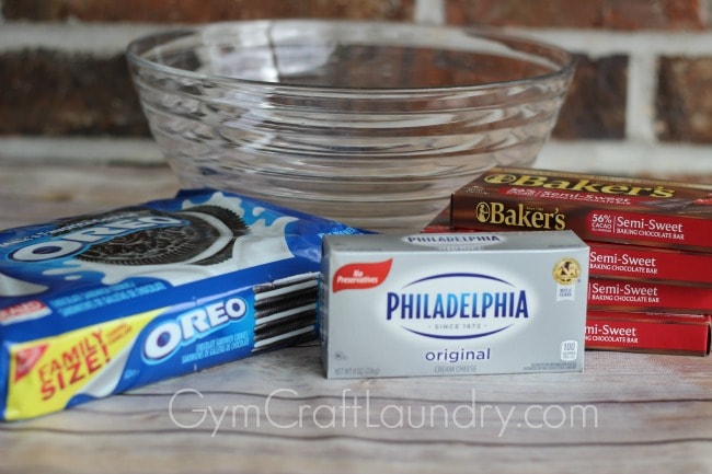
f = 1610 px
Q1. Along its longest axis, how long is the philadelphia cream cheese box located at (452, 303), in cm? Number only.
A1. 12.2

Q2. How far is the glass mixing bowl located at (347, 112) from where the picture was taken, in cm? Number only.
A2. 81.6

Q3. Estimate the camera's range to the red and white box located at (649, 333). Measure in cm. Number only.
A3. 76.8

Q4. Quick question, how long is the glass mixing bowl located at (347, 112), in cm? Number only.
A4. 22.3

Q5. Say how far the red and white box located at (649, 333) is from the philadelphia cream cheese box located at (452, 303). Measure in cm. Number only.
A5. 10.5

